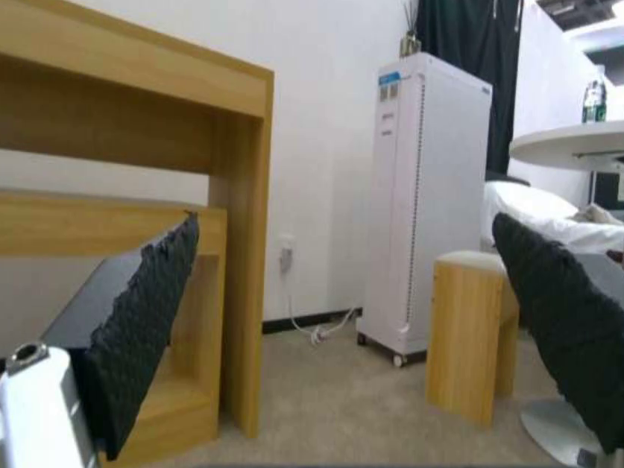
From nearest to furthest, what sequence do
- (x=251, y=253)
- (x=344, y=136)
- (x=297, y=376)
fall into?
1. (x=251, y=253)
2. (x=297, y=376)
3. (x=344, y=136)

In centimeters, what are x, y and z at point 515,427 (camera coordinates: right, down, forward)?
(70.0, 49.9, 122.4)

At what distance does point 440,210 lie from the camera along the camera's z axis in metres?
1.583

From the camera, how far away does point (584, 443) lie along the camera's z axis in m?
1.160

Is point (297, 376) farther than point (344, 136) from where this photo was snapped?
No

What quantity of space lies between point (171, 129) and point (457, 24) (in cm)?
204.2

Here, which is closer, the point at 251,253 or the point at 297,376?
the point at 251,253

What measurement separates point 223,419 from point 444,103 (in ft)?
4.213

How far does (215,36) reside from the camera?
155.3cm

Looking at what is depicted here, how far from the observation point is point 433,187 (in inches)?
61.00

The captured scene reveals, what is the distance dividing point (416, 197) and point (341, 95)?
71.2 centimetres

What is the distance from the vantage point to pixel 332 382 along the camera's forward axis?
1.380m

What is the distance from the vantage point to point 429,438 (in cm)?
110.4

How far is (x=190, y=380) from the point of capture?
1.055 meters

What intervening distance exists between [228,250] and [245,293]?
0.443 ft

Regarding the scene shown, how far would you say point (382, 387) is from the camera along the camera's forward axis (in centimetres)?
137.4

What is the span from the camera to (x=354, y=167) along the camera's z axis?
2.078 meters

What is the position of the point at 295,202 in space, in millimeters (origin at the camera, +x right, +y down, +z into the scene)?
(-85, -122, 1856)

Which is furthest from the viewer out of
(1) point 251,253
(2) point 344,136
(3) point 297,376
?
(2) point 344,136

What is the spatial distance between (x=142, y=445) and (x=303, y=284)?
111.3 cm

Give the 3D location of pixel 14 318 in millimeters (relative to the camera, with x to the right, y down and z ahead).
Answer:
(-1002, 214, 1223)

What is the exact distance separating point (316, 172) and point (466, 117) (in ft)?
2.485

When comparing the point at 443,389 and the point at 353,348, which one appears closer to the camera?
the point at 443,389
